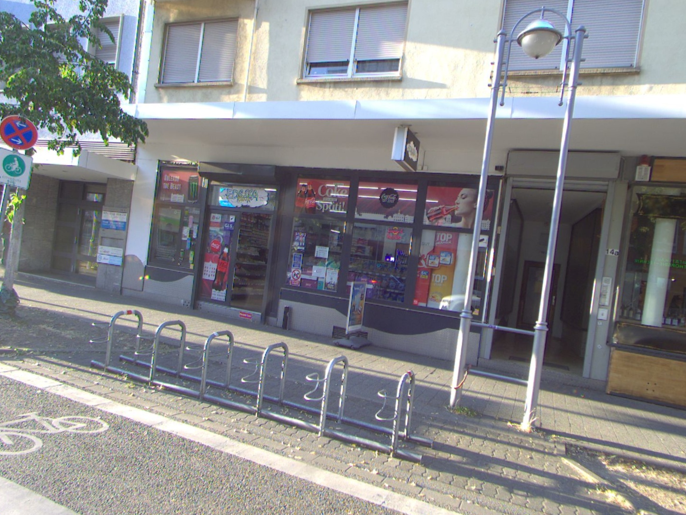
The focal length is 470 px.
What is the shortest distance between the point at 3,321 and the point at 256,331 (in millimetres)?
3970

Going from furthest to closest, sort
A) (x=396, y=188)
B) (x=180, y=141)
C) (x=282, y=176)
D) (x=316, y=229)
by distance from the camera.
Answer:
(x=316, y=229) → (x=180, y=141) → (x=282, y=176) → (x=396, y=188)

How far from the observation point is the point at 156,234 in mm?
11545

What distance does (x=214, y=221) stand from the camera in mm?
10736

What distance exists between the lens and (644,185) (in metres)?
7.28

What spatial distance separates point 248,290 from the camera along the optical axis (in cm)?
1267

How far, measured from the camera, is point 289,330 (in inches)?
382

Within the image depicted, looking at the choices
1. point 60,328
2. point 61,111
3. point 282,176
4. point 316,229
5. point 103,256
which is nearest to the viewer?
point 61,111

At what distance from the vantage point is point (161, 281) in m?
11.2

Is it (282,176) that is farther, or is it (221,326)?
(282,176)

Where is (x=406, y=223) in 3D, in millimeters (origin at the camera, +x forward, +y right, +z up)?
(8863, 1194, 620)

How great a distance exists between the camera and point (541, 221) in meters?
12.8

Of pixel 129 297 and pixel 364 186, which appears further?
pixel 129 297

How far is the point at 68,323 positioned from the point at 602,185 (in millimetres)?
8919

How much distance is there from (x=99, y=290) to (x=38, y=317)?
448cm

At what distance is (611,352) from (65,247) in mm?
14684

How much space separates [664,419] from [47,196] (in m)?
15.5

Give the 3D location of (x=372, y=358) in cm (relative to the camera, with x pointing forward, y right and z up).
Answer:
(792, 51, -165)

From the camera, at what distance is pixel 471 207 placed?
838 centimetres

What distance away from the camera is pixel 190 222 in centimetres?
1094

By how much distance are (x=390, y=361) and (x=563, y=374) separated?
9.30ft

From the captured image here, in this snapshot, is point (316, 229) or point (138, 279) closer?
point (138, 279)

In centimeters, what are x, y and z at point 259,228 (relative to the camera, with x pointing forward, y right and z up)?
(1599, -284, 93)
